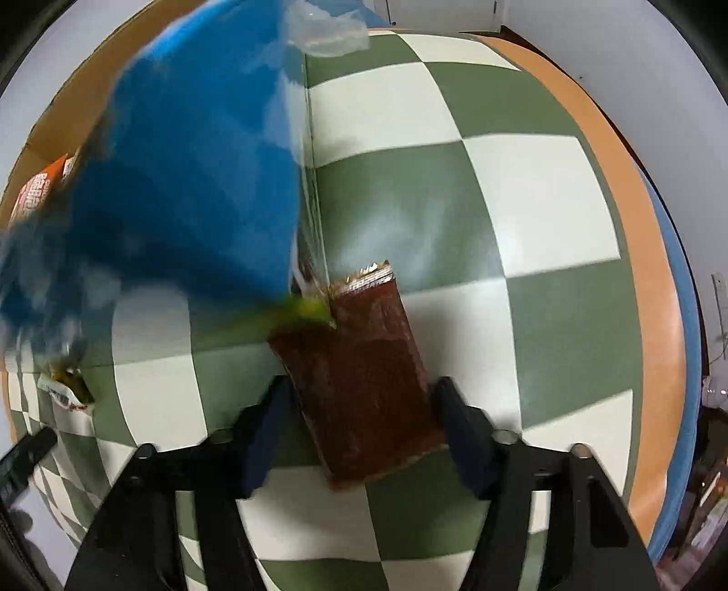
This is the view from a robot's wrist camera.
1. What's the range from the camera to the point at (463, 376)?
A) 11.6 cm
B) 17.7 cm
A) 11.6 cm
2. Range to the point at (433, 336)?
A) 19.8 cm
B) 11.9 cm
B) 11.9 cm
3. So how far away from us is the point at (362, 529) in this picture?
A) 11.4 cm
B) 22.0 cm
A) 11.4 cm
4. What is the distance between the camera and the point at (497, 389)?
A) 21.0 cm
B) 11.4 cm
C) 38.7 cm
B) 11.4 cm
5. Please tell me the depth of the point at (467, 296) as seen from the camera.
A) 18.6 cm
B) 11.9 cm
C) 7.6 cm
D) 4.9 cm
B) 11.9 cm
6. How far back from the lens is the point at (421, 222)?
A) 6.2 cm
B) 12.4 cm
B) 12.4 cm
